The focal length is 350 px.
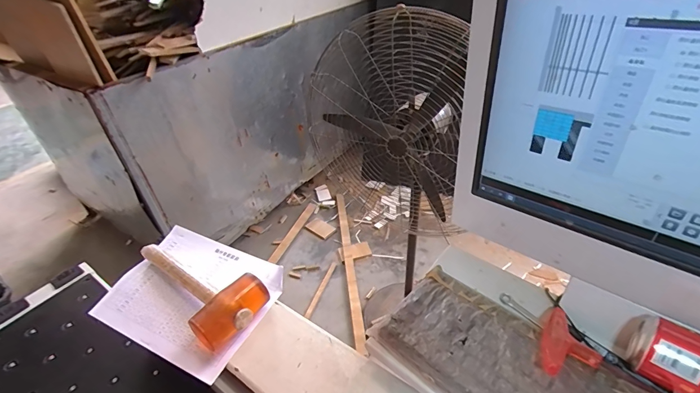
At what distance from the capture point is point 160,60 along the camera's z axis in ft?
5.195

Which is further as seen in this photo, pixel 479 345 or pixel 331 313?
pixel 331 313

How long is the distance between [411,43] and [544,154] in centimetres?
58.6

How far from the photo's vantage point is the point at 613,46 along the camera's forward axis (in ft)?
1.015

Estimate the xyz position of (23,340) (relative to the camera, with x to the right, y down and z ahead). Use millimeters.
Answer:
(-656, 290, 713)

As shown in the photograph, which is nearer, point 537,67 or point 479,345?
point 537,67

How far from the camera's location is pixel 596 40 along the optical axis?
0.315 m

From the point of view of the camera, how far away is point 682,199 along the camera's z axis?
33.2 cm

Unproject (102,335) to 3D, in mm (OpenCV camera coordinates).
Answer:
(-491, 277, 704)

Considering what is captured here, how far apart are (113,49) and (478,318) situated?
230.5cm

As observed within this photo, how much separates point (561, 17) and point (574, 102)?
0.081 metres

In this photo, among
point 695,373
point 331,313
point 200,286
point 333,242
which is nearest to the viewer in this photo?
point 695,373

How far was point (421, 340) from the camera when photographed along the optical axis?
17.09 inches

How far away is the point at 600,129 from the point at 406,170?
653mm

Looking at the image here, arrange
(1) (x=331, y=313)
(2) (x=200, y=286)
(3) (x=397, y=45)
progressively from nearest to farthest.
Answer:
1. (2) (x=200, y=286)
2. (3) (x=397, y=45)
3. (1) (x=331, y=313)

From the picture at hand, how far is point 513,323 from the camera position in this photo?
0.437 metres

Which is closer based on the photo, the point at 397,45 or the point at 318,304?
the point at 397,45

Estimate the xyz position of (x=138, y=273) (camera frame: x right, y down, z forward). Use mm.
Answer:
(-396, 145, 665)

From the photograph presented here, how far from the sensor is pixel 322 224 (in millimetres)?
2389

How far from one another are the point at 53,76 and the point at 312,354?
2132 mm

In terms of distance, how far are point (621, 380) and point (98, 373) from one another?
79.4 cm

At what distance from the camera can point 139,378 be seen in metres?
0.623

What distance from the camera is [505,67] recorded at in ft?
1.245
